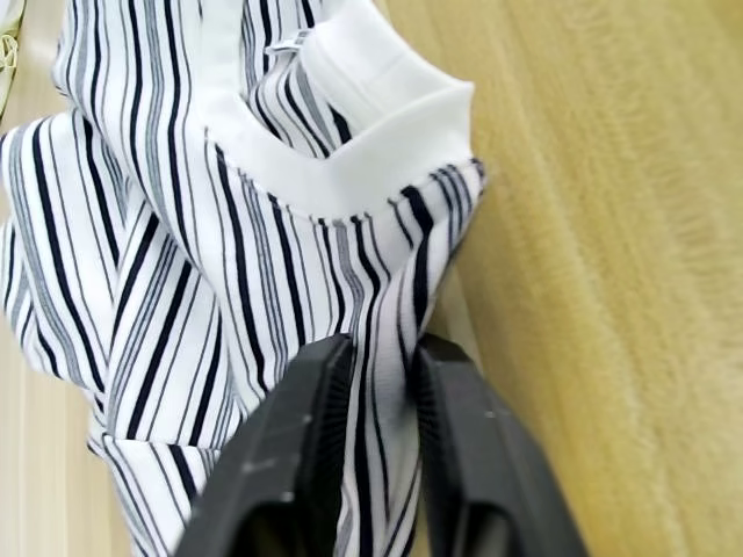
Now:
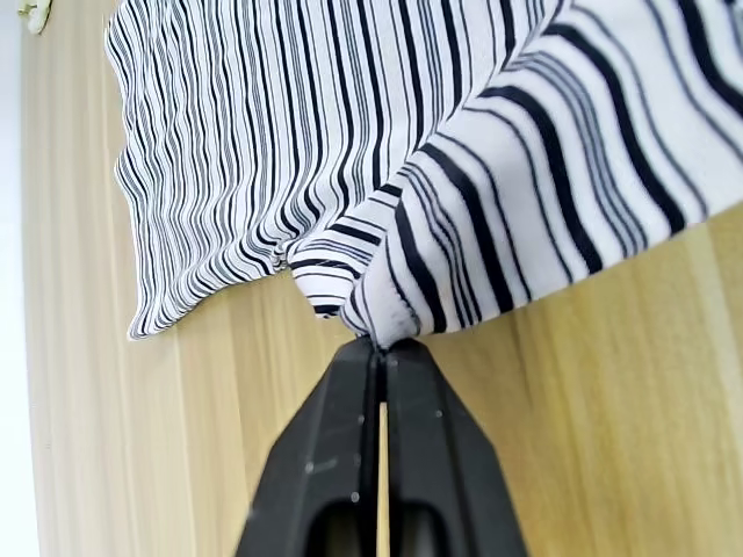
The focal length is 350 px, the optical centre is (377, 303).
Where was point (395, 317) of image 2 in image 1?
moved
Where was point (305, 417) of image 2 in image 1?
on the gripper
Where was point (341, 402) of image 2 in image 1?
on the gripper
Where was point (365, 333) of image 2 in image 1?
moved
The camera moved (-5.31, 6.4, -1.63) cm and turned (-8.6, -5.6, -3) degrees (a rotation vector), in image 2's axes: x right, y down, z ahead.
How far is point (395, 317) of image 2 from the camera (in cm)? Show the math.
Same point in image 1: it moved, so can't triangulate
Depth ≈ 8.2 cm
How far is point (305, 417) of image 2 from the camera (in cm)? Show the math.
Same point in image 1: it moves with the camera, so can't triangulate
Depth ≈ 6.5 cm
